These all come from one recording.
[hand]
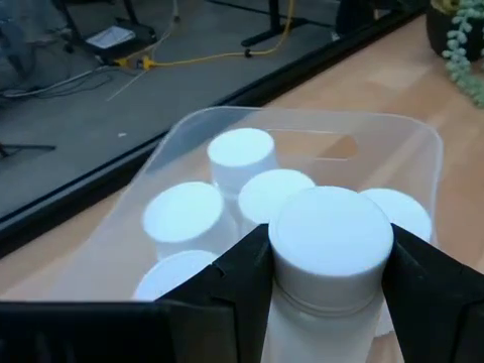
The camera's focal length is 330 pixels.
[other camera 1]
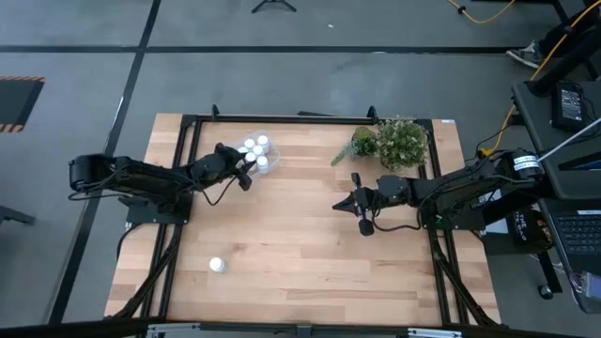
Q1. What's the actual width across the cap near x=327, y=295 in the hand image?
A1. Approx. 0.033 m.

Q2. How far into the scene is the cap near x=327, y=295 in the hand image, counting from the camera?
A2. Approx. 0.087 m.

